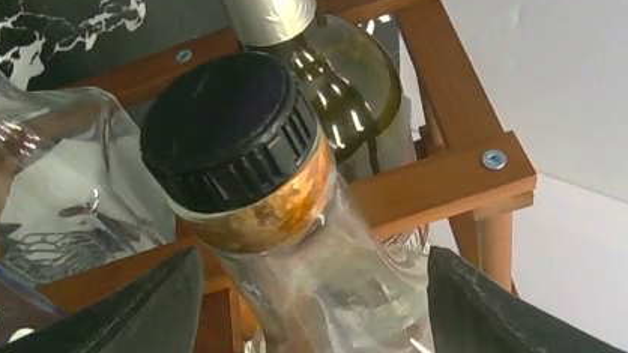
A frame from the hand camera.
Starting above the black-capped bottle near x=54, y=196, does the gripper need to move left in the image to reach the black cap near x=232, y=131?
no
Seen from the camera, does reaching the black-capped bottle near x=54, y=196 from its right put the hand between the black cap near x=232, y=131 and the black-capped bottle near x=54, y=196?
yes
